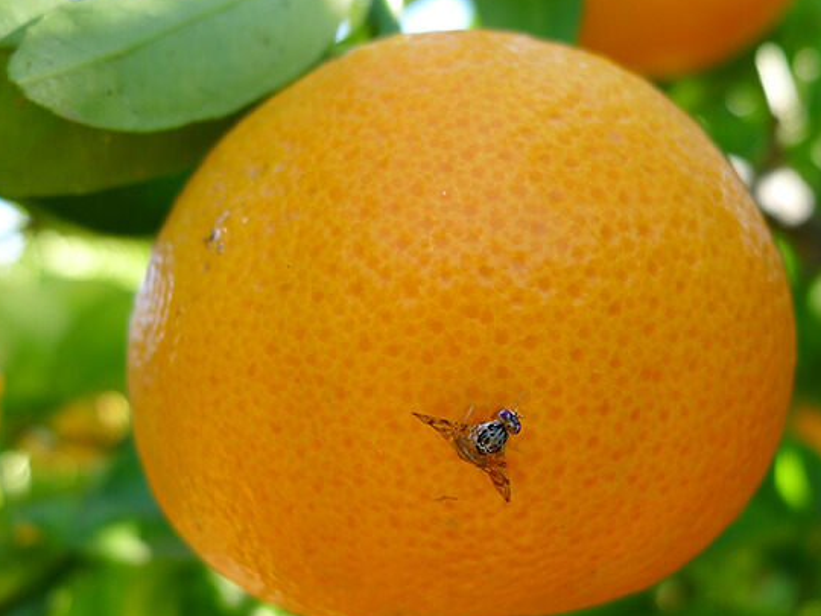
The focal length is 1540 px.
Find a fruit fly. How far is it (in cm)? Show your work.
Position in the image: (481, 443)
Opposite edges: (417, 412), (508, 466)
Size in pixels = sqrt((508 - 417)**2 + (466 - 412)**2) = 106 px
Real size ~ 1.0 cm
Distance = focal length * real size / size in pixels = 1540 * 1.0 / 106 = 14.5 cm
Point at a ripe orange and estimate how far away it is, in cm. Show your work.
Position in the image: (458, 318)
Opposite edges: (134, 405), (782, 273)
Size in pixels = sqrt((782 - 134)**2 + (405 - 273)**2) = 661 px
Real size ~ 6.8 cm
Distance = focal length * real size / size in pixels = 1540 * 6.8 / 661 = 15.8 cm
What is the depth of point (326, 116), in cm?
16.2
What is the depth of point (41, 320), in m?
0.363
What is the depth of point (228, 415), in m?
0.159
